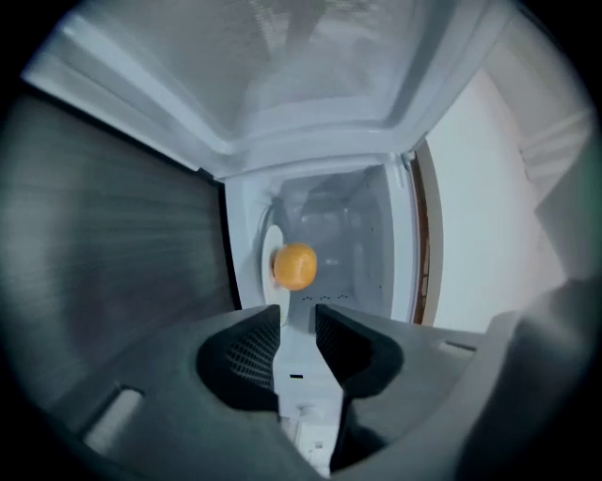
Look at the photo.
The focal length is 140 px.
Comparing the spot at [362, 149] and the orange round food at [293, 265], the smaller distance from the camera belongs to the spot at [362, 149].
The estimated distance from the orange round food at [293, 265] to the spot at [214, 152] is 15.5 centimeters.
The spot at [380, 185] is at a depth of 16.6 centimeters.
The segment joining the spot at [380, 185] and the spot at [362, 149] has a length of 5.8 centimeters.
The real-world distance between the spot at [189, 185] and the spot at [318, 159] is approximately 15.5 centimeters.
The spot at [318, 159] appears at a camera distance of 15.0 centimeters.
